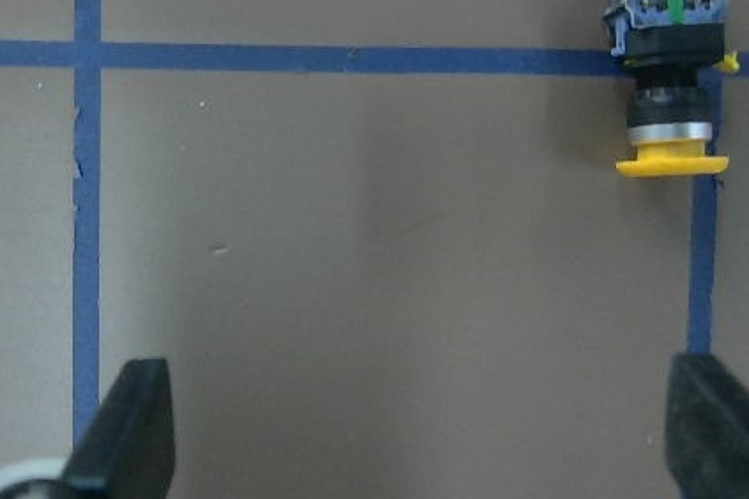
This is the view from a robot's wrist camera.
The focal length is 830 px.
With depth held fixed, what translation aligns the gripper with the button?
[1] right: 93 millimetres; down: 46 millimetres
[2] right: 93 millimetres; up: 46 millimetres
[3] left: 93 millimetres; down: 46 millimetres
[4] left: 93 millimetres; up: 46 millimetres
[2] right: 93 millimetres; up: 46 millimetres
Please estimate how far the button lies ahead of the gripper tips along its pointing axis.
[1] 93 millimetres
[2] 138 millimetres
[2] 138 millimetres
